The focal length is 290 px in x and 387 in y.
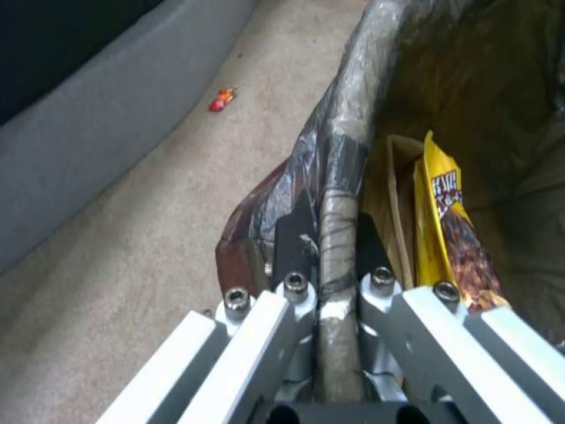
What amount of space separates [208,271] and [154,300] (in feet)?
0.30

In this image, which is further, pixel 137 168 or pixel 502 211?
pixel 137 168

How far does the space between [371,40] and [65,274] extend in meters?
0.57

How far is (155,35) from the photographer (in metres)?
0.54

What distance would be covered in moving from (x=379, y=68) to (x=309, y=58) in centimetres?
80.6

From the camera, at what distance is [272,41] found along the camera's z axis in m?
0.90

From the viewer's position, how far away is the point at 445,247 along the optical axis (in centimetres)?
19.6

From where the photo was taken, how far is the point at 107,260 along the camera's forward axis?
499 mm

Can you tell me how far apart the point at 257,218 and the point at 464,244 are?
0.15 metres

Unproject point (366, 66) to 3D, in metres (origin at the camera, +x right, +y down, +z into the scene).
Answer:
(0.029, -0.038, 0.099)

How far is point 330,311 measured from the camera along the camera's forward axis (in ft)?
0.30

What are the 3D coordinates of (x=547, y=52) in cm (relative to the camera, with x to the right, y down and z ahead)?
(15.7, -7.1, 16.8)

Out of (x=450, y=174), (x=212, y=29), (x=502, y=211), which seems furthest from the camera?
(x=212, y=29)

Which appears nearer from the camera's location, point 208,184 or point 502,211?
point 502,211

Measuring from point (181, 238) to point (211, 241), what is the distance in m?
0.06

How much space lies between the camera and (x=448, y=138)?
22.3 cm

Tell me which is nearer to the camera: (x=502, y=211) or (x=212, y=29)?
(x=502, y=211)

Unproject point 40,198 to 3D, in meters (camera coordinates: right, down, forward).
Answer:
(-0.403, -0.019, 0.473)

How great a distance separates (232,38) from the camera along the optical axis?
2.785ft

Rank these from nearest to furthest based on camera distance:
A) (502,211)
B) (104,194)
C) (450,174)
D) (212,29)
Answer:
1. (450,174)
2. (502,211)
3. (104,194)
4. (212,29)

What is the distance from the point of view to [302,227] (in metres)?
0.12

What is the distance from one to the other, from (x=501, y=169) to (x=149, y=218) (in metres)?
0.54

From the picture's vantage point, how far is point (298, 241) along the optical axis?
0.11 metres
